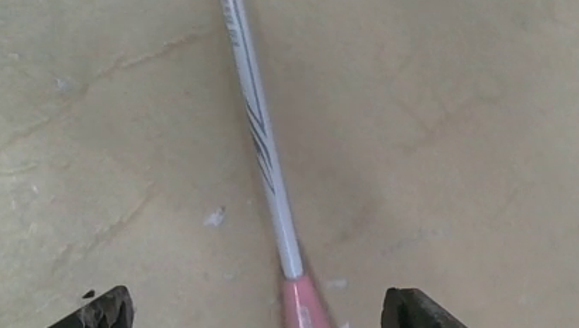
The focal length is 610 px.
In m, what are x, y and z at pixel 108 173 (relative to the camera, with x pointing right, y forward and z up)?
(-0.058, 0.194, -0.003)

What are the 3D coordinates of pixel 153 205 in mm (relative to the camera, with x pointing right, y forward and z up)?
(-45, 201, -14)

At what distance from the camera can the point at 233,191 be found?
20.7 centimetres

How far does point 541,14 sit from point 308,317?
139 mm

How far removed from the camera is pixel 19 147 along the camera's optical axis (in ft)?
0.607

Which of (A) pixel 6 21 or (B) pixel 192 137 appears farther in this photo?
(B) pixel 192 137

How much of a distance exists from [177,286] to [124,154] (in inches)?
1.97

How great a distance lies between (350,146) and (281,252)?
45 mm

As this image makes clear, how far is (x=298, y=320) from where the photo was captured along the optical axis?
8.75 inches

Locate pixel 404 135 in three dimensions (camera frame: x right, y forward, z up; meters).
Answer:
(0.041, 0.218, 0.010)

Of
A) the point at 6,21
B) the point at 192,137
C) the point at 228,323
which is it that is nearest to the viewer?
the point at 6,21

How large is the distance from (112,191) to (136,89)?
3.4 cm

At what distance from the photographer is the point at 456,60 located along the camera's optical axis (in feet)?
0.709

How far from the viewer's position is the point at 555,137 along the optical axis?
0.774 feet

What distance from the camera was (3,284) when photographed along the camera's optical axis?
7.65 inches

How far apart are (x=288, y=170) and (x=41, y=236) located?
8.3cm

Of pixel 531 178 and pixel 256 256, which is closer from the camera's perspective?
pixel 256 256

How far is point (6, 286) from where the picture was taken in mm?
194

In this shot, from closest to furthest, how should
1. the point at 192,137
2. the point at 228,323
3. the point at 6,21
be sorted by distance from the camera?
the point at 6,21, the point at 192,137, the point at 228,323

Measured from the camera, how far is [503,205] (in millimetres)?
238

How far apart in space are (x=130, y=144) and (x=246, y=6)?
0.057 metres

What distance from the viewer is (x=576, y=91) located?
233 mm
